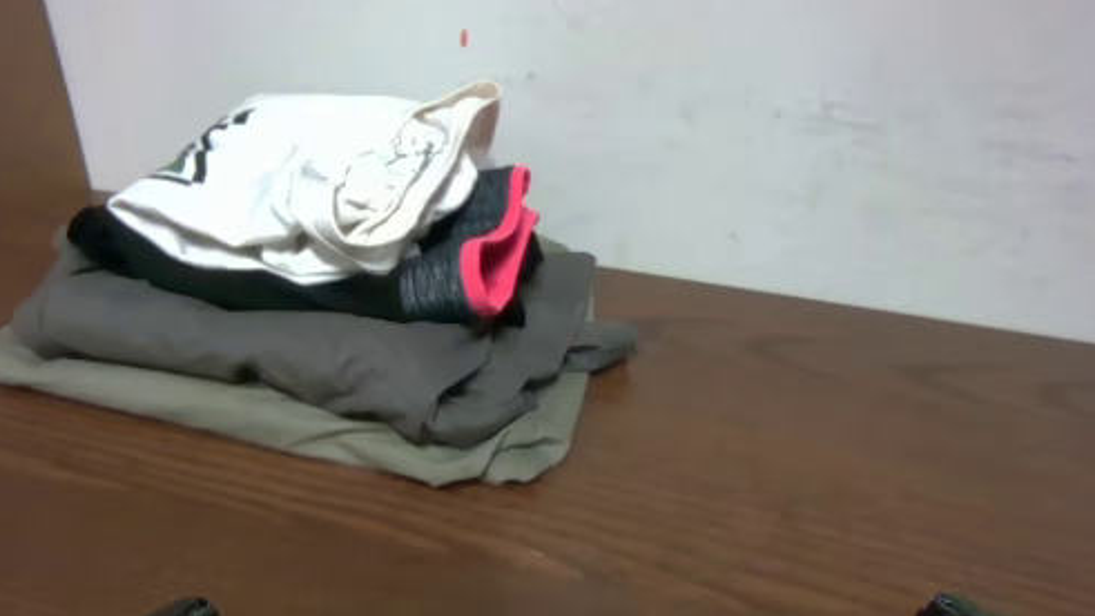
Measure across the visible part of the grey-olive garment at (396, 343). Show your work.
True span ≈ 35.0 cm
Endpoints: (12, 329), (627, 353)
Span in the image = √((627 - 12)² + (353 - 329)²) = 615 px
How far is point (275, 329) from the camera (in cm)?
36.9
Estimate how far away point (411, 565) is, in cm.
32.0
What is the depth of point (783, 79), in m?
0.53
